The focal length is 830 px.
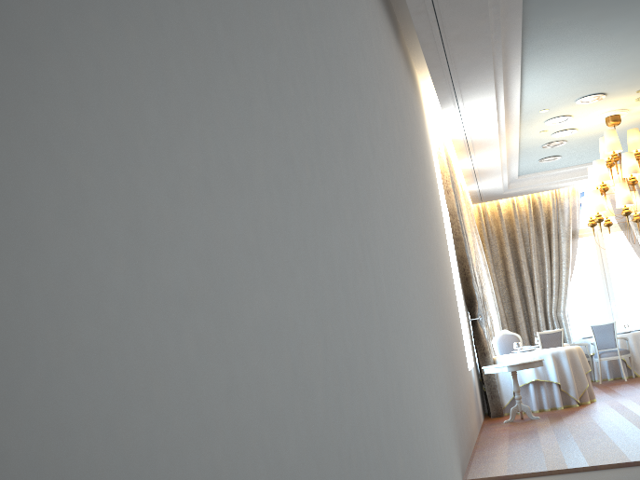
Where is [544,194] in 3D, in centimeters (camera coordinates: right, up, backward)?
(492, 100, -1816)

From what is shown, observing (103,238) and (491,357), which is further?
(491,357)

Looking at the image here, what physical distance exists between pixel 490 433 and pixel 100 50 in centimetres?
921

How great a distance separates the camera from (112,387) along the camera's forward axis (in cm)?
130

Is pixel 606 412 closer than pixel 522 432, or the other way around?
pixel 522 432

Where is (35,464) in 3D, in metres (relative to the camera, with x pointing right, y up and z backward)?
(-0.37, -0.29, -1.07)

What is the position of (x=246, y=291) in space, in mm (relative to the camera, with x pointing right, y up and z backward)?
(-185, -129, -2068)

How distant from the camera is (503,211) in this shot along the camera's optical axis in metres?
18.3

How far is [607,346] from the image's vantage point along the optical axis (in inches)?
597

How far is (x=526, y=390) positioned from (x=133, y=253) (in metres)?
11.1

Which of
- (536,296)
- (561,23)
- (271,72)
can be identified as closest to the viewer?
(271,72)

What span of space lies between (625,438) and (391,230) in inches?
168

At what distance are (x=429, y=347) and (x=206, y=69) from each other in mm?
4458

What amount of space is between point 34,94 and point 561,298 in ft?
56.6

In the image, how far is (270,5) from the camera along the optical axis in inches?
115

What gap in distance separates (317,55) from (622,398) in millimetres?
9861

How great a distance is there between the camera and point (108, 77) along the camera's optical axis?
4.91 ft

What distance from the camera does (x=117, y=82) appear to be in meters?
1.53

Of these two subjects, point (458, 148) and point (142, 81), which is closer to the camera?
point (142, 81)

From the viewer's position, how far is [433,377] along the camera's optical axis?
6088mm

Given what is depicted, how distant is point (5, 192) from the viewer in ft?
3.65

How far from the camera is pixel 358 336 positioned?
3436 millimetres

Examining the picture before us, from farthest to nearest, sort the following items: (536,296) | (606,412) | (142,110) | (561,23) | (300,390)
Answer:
(536,296)
(606,412)
(561,23)
(300,390)
(142,110)
